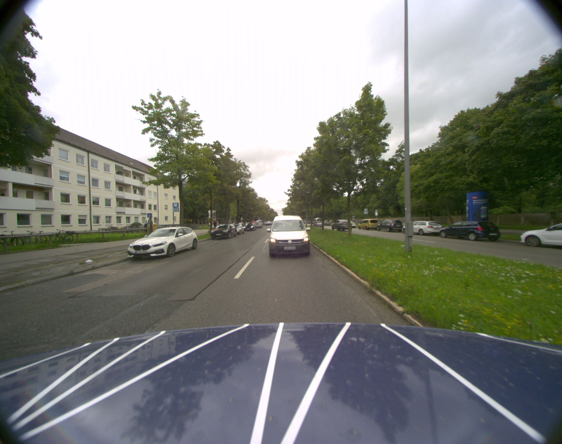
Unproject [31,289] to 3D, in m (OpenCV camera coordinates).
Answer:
(-7.24, 1.88, 5.70)

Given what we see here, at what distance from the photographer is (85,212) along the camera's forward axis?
1150 inches

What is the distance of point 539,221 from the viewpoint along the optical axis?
26.7 m

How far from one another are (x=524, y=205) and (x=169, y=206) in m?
85.0

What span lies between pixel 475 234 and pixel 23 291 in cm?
2286

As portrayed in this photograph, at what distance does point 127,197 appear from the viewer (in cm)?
3721

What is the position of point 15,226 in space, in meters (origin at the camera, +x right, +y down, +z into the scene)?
(-28.93, 0.28, 21.37)

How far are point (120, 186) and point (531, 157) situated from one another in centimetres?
5328

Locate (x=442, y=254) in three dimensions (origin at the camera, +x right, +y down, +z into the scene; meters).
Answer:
(6.08, 1.16, 7.49)

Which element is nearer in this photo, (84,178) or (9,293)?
(9,293)

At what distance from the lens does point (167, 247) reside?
30.6ft

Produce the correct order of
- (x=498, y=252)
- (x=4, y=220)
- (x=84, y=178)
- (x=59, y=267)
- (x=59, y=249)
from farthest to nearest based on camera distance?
1. (x=84, y=178)
2. (x=4, y=220)
3. (x=59, y=249)
4. (x=498, y=252)
5. (x=59, y=267)

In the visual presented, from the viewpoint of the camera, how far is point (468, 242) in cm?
1410

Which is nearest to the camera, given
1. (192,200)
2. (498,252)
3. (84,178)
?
(498,252)

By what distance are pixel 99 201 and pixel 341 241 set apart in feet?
126

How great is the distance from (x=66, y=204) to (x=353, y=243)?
36.9m

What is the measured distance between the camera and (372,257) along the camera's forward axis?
7.04 meters

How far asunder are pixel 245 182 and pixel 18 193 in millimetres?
26862

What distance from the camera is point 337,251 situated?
8113 millimetres

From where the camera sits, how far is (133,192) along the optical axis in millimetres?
38872

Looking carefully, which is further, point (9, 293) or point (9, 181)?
point (9, 181)

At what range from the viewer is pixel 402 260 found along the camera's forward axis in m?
6.33

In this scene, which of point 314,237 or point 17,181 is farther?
point 17,181
